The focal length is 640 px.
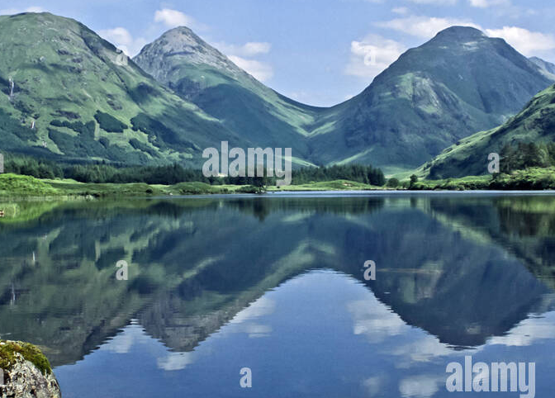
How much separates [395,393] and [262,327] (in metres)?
12.0

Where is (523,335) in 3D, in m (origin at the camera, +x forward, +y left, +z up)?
(30.89, -11.57, -6.48)

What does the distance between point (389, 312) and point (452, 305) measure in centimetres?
465

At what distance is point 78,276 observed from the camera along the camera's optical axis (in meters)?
48.7

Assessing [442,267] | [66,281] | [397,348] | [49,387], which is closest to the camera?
[49,387]

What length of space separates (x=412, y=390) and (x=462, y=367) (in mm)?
4178

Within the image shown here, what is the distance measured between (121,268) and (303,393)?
1344 inches

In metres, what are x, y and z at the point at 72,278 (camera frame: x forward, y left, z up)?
(47.31, 15.37, -5.99)

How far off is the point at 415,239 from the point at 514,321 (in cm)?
4446

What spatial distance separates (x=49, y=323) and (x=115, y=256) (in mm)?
29919

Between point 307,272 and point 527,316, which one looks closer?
point 527,316

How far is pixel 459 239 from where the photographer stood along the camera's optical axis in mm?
75325

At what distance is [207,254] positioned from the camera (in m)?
65.6

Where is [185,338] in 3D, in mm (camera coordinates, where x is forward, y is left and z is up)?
(30224, 4382, -6655)

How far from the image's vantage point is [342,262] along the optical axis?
5863cm

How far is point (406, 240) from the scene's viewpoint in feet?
252

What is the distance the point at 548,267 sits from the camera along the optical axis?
52482 millimetres

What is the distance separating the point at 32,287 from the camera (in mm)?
42530

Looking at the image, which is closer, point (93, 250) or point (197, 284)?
point (197, 284)

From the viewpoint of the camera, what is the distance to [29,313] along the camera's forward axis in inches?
1358

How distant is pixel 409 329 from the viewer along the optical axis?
1274 inches

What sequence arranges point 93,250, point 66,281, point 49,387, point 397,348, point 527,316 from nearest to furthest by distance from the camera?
point 49,387
point 397,348
point 527,316
point 66,281
point 93,250

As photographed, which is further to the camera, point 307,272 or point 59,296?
point 307,272
